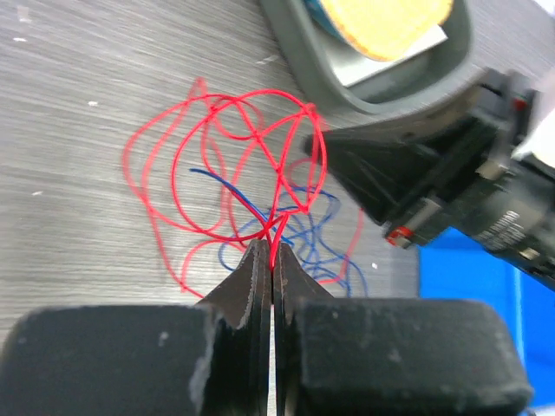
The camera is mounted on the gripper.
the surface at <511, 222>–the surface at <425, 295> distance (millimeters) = 247
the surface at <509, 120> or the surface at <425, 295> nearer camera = surface at <509, 120>
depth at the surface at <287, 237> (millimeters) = 316
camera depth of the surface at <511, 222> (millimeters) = 176
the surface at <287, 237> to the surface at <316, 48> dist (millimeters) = 162
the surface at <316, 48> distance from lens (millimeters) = 268
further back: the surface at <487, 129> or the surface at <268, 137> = surface at <268, 137>
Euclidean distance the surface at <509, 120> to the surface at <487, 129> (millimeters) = 14
